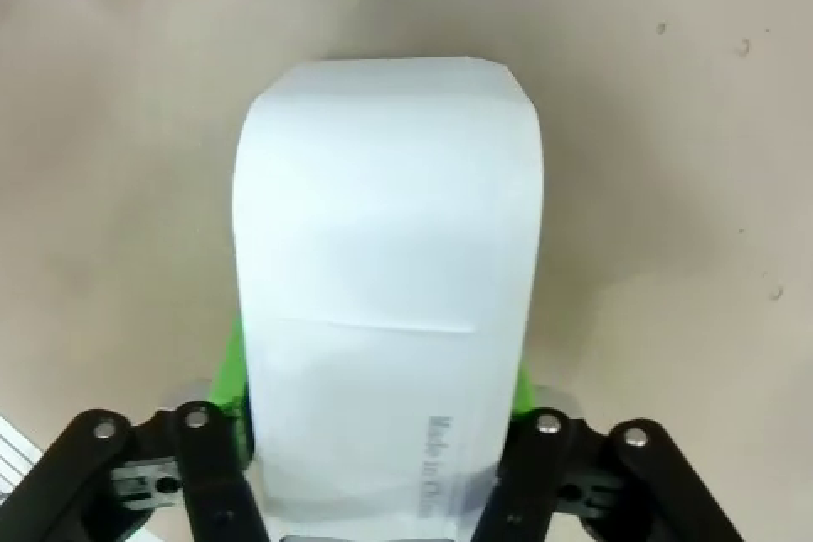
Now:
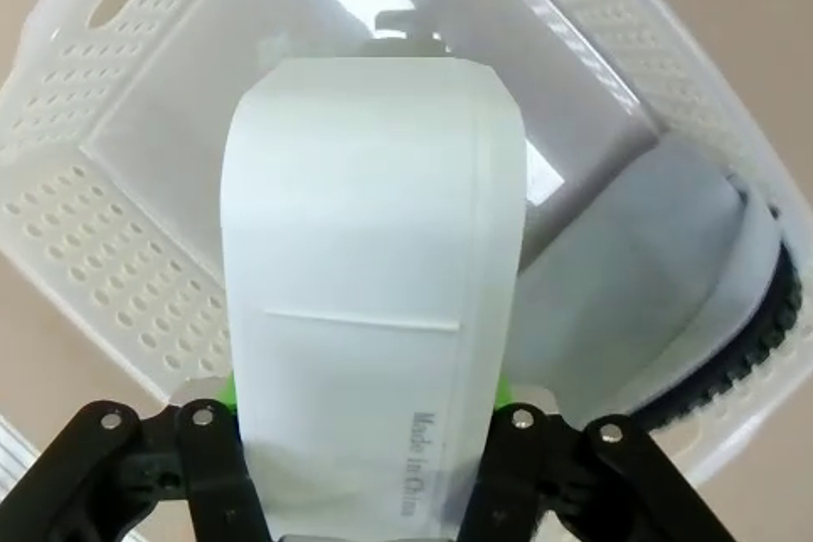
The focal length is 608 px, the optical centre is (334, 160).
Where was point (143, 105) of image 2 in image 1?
out of view
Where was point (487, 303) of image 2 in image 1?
moved
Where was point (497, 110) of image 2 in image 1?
moved
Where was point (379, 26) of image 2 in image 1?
out of view
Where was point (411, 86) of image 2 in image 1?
moved
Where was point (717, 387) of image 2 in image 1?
out of view
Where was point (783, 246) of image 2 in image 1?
out of view
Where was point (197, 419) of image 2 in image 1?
on the gripper
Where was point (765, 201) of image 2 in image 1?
out of view
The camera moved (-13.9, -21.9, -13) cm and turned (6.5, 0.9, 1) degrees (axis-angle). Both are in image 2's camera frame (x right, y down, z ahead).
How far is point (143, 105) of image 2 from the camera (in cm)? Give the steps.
Same point in image 1: out of view, so can't triangulate
Depth ≈ 26.1 cm
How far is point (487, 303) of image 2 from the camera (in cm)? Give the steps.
Same point in image 1: it moved, so can't triangulate
Depth ≈ 8.7 cm
